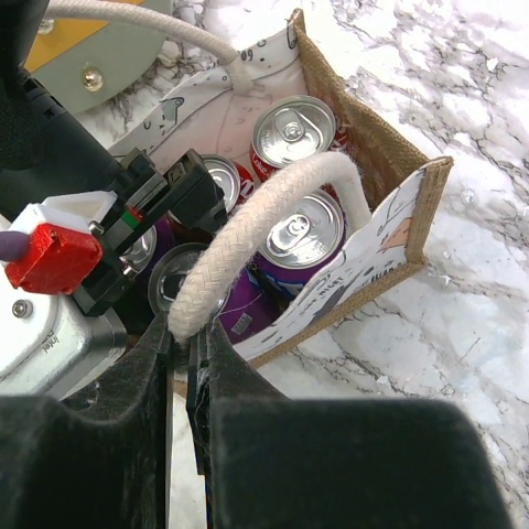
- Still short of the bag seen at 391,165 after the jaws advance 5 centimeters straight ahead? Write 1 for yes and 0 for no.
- 1
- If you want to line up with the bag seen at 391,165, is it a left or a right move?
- Right
